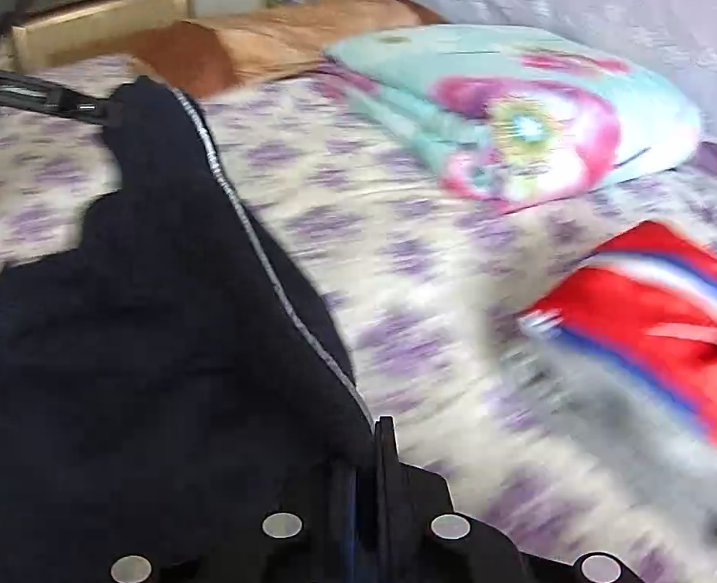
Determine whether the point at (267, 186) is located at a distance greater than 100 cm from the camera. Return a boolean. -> False
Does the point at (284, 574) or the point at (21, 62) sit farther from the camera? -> point at (21, 62)
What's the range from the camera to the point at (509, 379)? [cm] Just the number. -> 34
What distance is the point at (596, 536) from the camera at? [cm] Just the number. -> 25
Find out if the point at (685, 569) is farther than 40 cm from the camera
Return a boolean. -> False
